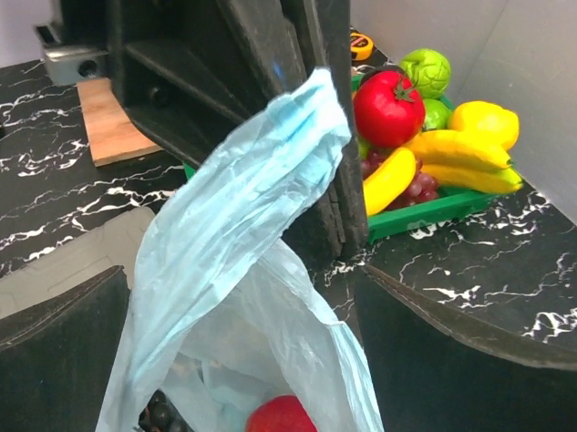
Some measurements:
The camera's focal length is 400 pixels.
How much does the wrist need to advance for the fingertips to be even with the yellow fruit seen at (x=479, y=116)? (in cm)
29.0
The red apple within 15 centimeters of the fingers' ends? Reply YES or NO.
NO
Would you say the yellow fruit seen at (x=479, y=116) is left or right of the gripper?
right
